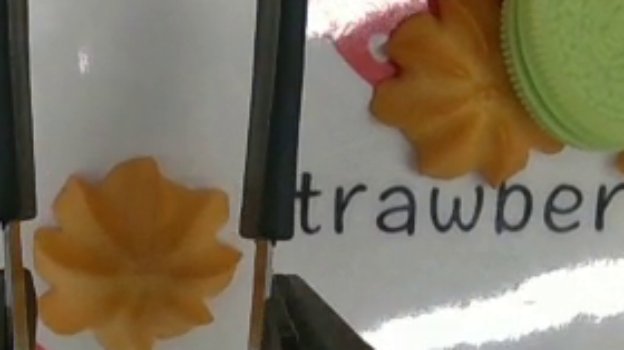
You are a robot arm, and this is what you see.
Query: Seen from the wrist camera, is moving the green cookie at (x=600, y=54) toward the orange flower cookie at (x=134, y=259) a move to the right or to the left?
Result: Left
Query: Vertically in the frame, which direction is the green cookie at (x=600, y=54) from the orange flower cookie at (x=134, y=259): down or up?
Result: Up
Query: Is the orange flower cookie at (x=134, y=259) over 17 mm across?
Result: Yep
